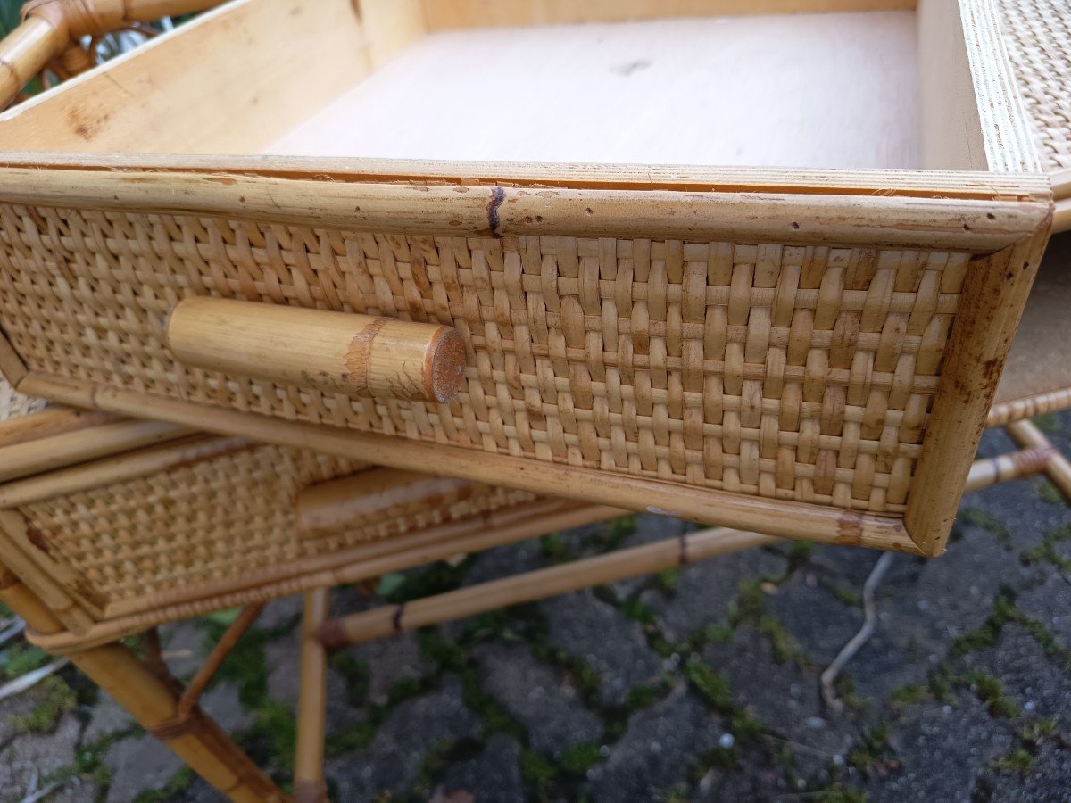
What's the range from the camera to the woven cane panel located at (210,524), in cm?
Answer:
around 42.8 cm
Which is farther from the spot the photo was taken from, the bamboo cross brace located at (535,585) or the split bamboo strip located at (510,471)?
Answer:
the bamboo cross brace
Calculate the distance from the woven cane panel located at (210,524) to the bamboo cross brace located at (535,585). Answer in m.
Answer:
around 0.184 m
